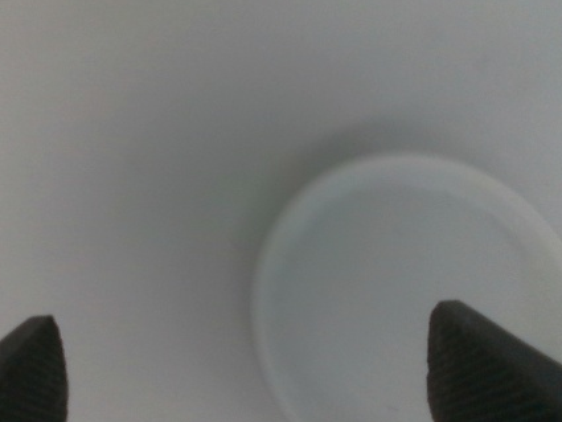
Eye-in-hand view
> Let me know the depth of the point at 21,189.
Maybe 35.3 cm.
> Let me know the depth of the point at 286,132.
Maybe 38.8 cm.
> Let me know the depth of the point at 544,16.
Maybe 44.3 cm.
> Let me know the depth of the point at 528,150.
Maybe 40.6 cm.
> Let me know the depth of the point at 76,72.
Maybe 38.3 cm.
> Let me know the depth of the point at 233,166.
Maybe 37.6 cm.
